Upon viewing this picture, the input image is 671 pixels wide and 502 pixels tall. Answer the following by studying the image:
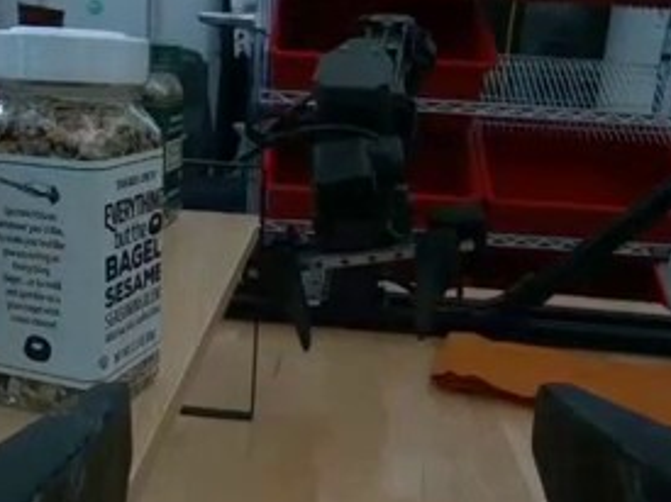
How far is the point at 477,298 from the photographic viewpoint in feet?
2.83

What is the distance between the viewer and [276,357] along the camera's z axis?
68.0cm

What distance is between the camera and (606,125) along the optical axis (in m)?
2.36

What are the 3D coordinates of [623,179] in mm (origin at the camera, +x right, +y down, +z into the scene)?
(811, -202, 2327)

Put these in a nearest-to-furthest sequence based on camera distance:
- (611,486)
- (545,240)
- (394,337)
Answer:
(611,486) → (394,337) → (545,240)

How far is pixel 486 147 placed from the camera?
240.3 cm

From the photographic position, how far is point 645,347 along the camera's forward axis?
2.526 ft

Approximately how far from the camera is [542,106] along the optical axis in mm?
2393

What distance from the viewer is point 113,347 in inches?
8.89

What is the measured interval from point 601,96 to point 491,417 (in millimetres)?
2210

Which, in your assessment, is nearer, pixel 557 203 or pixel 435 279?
pixel 435 279

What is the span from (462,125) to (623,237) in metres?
1.70

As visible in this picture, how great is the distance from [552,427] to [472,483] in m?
0.42

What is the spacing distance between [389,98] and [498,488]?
0.907 ft

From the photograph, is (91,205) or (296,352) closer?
(91,205)

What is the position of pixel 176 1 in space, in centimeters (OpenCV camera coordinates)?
(-79.5, -124.4, 393.2)

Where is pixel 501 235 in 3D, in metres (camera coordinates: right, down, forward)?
(0.436, -0.040, 2.153)

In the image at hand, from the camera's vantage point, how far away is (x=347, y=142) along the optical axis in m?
0.57

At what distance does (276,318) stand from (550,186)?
66.79 inches

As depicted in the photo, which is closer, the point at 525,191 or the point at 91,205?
the point at 91,205

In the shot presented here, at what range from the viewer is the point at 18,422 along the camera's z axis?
21.9cm

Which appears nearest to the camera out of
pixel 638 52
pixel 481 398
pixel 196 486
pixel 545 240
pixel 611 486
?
pixel 611 486

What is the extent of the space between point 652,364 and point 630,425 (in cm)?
70.5
